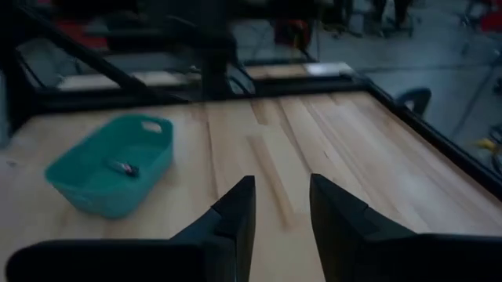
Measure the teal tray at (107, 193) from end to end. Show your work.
Real span ≈ 15.5 cm
Endpoints: (71, 202), (172, 127)
Apparent span = √((172 − 71)² + (202 − 127)²) = 126 px
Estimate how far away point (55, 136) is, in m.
0.44
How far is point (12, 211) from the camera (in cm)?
31.6
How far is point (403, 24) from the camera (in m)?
4.39
